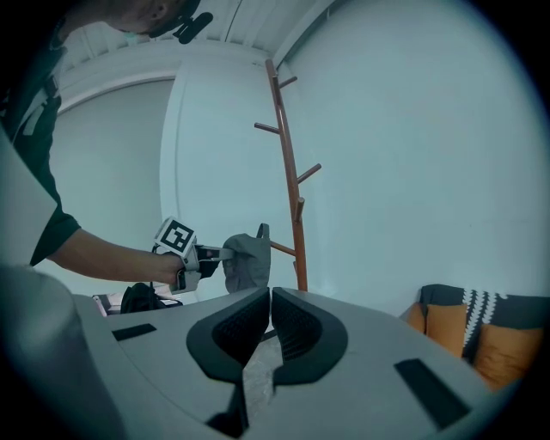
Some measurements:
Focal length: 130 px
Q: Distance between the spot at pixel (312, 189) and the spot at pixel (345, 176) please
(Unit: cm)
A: Around 25.8 centimeters.
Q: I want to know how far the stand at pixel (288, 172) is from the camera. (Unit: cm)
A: Around 37.0 centimeters.
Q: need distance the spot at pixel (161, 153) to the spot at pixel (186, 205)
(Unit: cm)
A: Around 35.5 centimeters.
